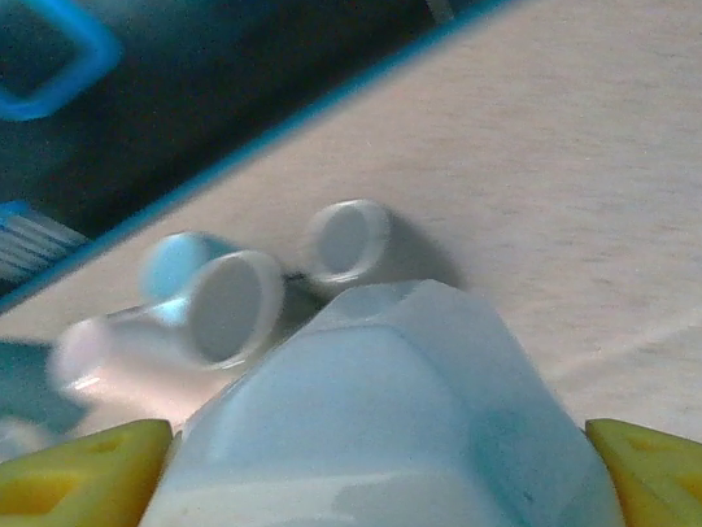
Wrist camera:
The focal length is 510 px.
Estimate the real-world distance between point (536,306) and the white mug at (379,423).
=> roughly 11.4 inches
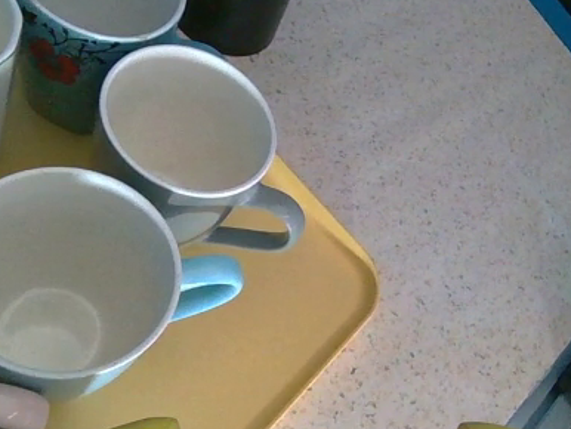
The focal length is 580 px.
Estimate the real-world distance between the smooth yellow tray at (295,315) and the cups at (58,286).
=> roughly 5.4 inches
